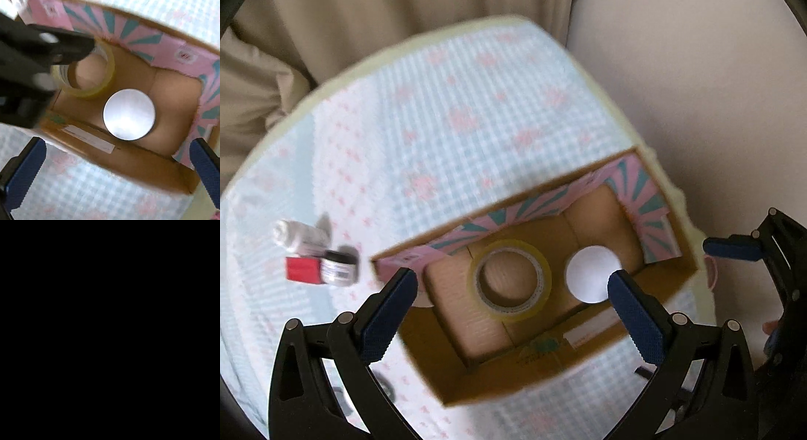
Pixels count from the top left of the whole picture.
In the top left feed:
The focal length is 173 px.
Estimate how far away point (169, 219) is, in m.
0.199
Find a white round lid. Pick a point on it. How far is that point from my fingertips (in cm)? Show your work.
Where the fingertips would meet: at (119, 137), depth ≈ 12.9 cm
White round lid: at (129, 114), depth ≈ 20.8 cm
Forward = object depth - fingertip depth = 20.8 - 12.9 = 7.9 cm
Right of the fingertips ≈ 1.3 cm
Down from the fingertips ≈ -0.6 cm
Distance = √(forward² + right² + down²) = √(7.9² + 1.3² + (-0.6)²) = 8.0 cm
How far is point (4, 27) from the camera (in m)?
0.049
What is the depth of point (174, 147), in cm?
22.5
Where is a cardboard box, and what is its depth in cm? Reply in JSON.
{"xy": [144, 160], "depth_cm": 18.6}
